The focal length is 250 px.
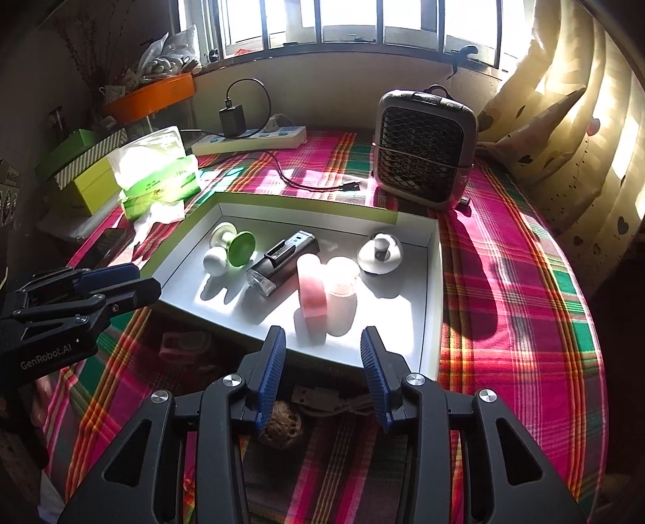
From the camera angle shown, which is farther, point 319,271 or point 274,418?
point 319,271

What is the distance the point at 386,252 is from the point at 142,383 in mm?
230

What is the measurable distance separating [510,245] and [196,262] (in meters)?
0.351

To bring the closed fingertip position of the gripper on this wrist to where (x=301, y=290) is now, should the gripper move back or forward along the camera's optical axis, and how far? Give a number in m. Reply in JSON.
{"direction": "forward", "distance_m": 0.046}

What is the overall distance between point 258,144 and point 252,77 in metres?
0.257

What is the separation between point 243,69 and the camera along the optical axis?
0.458 m

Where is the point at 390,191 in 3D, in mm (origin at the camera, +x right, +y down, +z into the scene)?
(86, -98, 290)

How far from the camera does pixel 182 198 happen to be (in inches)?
12.61

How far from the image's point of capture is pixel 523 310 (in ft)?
0.564

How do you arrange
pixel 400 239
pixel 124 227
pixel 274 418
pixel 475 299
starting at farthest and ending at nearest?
pixel 124 227 → pixel 400 239 → pixel 475 299 → pixel 274 418

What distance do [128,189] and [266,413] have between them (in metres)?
0.400

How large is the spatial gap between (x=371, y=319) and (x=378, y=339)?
7.8cm

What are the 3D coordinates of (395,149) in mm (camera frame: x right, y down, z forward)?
(83, -134, 245)

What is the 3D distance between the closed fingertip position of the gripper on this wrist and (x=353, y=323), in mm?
55

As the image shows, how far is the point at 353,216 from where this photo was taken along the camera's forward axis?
23.0cm

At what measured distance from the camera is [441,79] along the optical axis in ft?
1.222

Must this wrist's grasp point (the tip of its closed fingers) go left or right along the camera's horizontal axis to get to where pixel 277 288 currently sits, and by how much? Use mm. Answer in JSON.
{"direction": "left", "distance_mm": 36}

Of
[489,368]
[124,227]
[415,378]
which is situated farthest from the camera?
[124,227]

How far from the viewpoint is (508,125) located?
334 mm

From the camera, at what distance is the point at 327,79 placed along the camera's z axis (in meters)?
0.450

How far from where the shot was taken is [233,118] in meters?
0.414

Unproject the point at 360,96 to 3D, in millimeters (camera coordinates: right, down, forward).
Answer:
(92, -399, 463)

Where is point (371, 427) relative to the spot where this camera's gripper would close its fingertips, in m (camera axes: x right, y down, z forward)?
(0.030, 0.061, 0.000)

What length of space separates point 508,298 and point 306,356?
193 millimetres

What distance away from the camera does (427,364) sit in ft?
0.435

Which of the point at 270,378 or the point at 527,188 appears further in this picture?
the point at 527,188

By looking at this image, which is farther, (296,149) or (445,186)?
(296,149)
